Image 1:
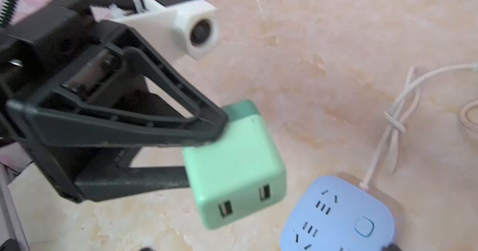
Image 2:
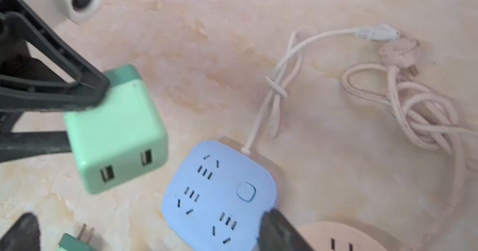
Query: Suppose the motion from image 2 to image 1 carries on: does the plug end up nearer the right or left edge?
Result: right
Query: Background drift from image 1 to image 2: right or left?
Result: left
